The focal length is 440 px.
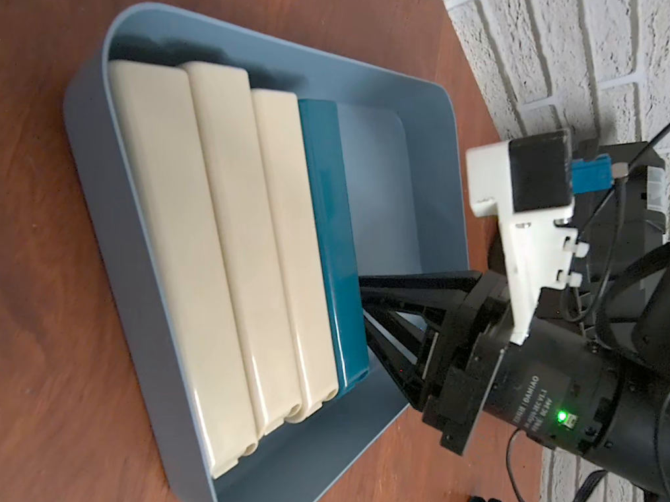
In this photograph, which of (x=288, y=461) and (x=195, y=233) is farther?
(x=288, y=461)

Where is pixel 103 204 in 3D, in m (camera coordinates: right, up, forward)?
(-0.077, 0.013, 0.164)

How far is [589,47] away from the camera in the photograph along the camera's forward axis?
507mm

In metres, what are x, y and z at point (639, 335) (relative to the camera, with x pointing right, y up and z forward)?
(0.149, -0.038, 0.197)

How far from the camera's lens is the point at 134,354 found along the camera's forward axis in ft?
0.587

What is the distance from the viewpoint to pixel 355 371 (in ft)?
0.786

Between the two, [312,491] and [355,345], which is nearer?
[312,491]

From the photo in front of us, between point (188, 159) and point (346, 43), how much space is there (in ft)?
0.623

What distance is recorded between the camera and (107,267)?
17.7cm

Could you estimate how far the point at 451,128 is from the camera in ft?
1.159

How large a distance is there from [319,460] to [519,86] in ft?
1.724

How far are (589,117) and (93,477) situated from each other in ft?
2.150

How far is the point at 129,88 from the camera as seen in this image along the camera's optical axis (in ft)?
0.503

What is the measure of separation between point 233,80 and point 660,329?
0.209 m

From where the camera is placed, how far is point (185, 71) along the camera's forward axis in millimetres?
169

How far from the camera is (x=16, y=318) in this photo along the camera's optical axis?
0.157 m

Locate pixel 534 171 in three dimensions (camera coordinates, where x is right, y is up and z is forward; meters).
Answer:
(0.096, 0.035, 0.209)

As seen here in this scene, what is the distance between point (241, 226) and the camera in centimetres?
18.3

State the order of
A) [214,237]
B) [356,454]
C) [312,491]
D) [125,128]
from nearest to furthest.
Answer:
[125,128], [214,237], [312,491], [356,454]

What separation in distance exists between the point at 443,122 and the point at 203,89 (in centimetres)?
22.7

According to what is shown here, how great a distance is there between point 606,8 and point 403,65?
0.260 m

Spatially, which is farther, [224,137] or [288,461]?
[288,461]

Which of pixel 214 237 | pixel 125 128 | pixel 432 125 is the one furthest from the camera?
pixel 432 125
